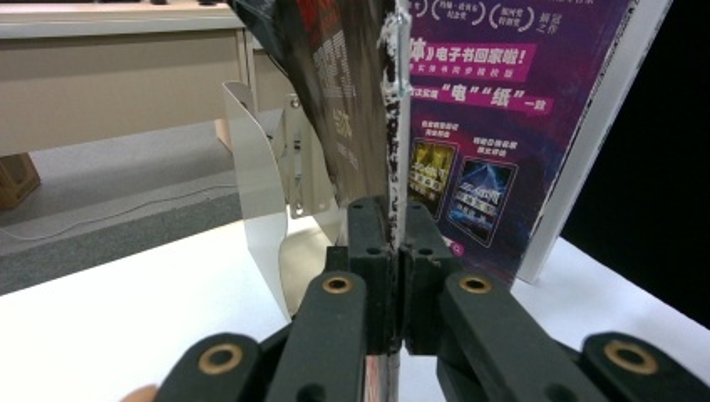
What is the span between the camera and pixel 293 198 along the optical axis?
379 millimetres

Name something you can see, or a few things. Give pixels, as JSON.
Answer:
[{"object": "cream metal bookend", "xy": [260, 193]}]

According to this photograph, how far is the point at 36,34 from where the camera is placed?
104.1 cm

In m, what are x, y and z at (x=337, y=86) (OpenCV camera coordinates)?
(-0.006, -0.042, 0.132)

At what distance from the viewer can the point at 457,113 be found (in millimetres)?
273

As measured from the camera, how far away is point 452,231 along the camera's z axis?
0.305 m

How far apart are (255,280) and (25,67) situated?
1238 mm

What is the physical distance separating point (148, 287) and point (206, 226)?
1.179m

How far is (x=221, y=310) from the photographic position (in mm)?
311

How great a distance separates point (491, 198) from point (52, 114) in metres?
1.429

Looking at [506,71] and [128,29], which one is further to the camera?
[128,29]

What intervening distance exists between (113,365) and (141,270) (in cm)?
10.1

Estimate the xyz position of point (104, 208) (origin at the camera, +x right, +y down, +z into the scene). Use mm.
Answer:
(-1040, 29, 1499)

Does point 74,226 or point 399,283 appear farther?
point 74,226

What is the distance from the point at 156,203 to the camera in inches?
61.14

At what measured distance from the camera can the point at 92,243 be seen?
1.319 metres

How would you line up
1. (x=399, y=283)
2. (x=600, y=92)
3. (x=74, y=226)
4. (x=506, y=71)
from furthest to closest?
1. (x=74, y=226)
2. (x=600, y=92)
3. (x=506, y=71)
4. (x=399, y=283)

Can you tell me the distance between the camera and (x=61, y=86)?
3.741ft
